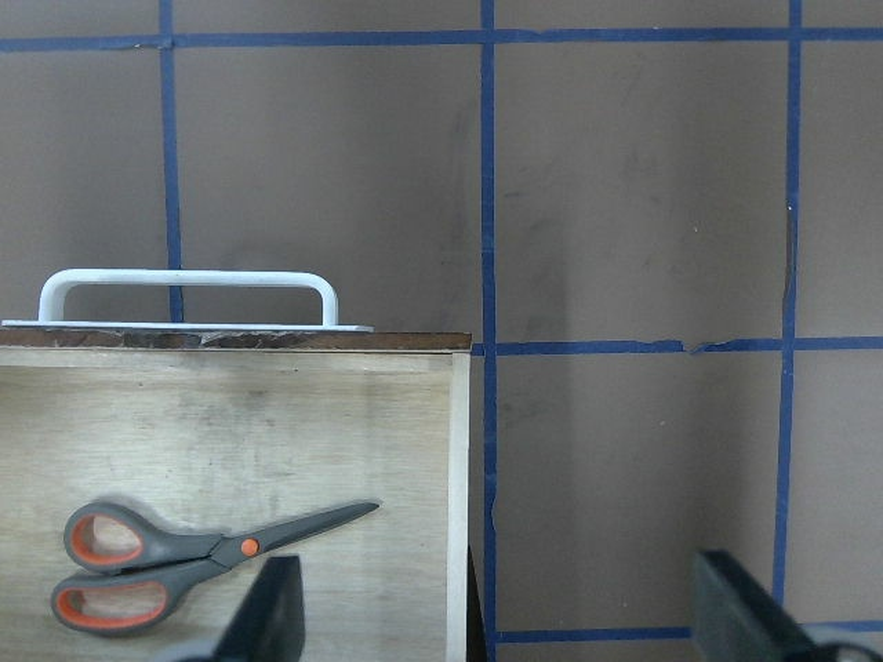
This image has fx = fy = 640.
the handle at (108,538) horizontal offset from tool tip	21.9 cm to the left
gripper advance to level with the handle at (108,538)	22.5 cm
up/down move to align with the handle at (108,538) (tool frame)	9.0 cm down
